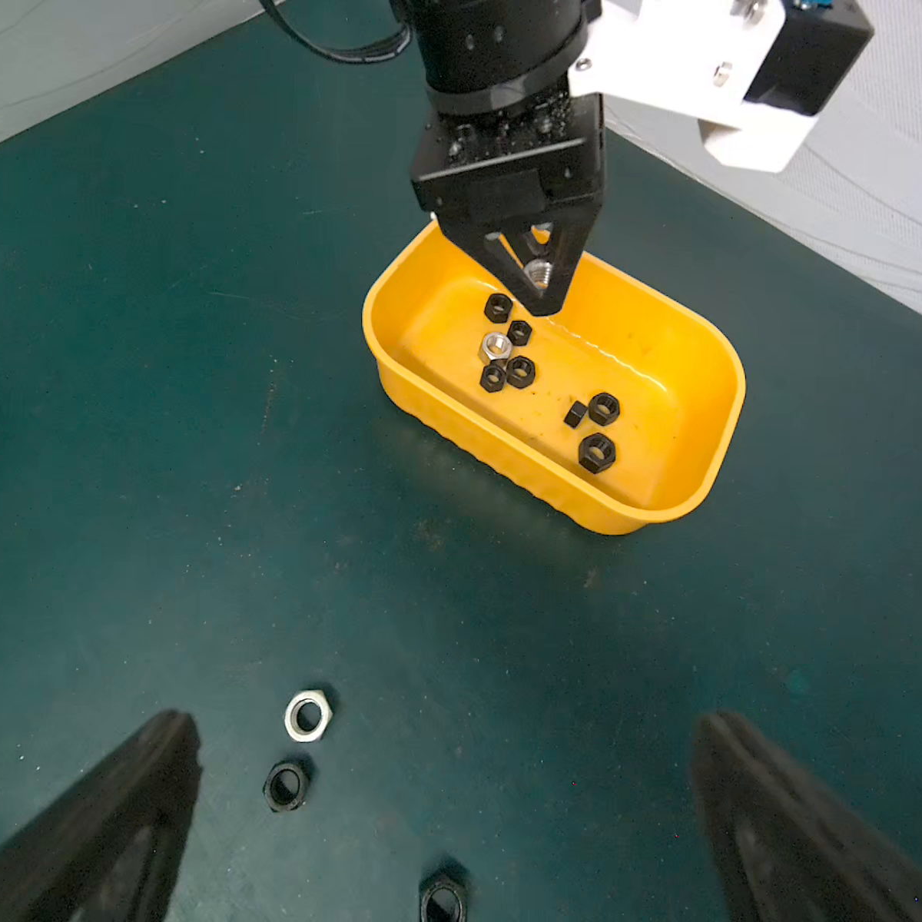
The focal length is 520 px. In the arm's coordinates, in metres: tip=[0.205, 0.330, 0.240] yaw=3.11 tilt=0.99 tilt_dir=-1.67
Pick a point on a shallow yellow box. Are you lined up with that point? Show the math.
Shallow yellow box: at (628, 343)
Where the gripper would land if lowered straight down: (401, 764)
Error right in the image ~ 0.168 m
Error up in the image ~ 0.272 m
Image right, in the arm's axes = (cos(yaw), sin(yaw)) = (cos(3.11), sin(3.11)) = (-1.000, 0.032)
Image up, in the arm's axes = (-sin(yaw), cos(yaw)) = (-0.032, -1.000)
Move = error right * image right + error up * image up = 0.168 * (-1.000, 0.032) + 0.272 * (-0.032, -1.000) = (-0.177, -0.267) m
Target = tip + move = (0.205, 0.330) + (-0.177, -0.267) = (0.028, 0.063) m
Distance to move = sqrt((-0.177)**2 + (-0.267)**2) = 0.320 m
Lined up (within 0.02 m)? 0.320 >= 0.02, so no
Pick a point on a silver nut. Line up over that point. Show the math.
Silver nut: at (310, 696)
Where the gripper would land if lowered straight down: (401, 764)
Error right in the image ~ -0.053 m
Error up in the image ~ 0.031 m
Image right, in the arm's axes = (cos(yaw), sin(yaw)) = (cos(3.11), sin(3.11)) = (-1.000, 0.032)
Image up, in the arm's axes = (-sin(yaw), cos(yaw)) = (-0.032, -1.000)
Move = error right * image right + error up * image up = -0.053 * (-1.000, 0.032) + 0.031 * (-0.032, -1.000) = (0.052, -0.033) m
Target = tip + move = (0.205, 0.330) + (0.052, -0.033) = (0.257, 0.297) m
Distance to move = sqrt(0.052**2 + (-0.033)**2) = 0.062 m
Lined up before the move (within 0.02 m)? 0.062 >= 0.02, so no
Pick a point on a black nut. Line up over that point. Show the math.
Black nut: at (598, 449)
Where the gripper would land if lowered straight down: (401, 764)
Error right in the image ~ 0.140 m
Error up in the image ~ 0.195 m
Image right, in the arm's axes = (cos(yaw), sin(yaw)) = (cos(3.11), sin(3.11)) = (-1.000, 0.032)
Image up, in the arm's axes = (-sin(yaw), cos(yaw)) = (-0.032, -1.000)
Move = error right * image right + error up * image up = 0.140 * (-1.000, 0.032) + 0.195 * (-0.032, -1.000) = (-0.146, -0.191) m
Target = tip + move = (0.205, 0.330) + (-0.146, -0.191) = (0.059, 0.139) m
Distance to move = sqrt((-0.146)**2 + (-0.191)**2) = 0.240 m
Lined up before the move (within 0.02 m)? 0.240 >= 0.02, so no
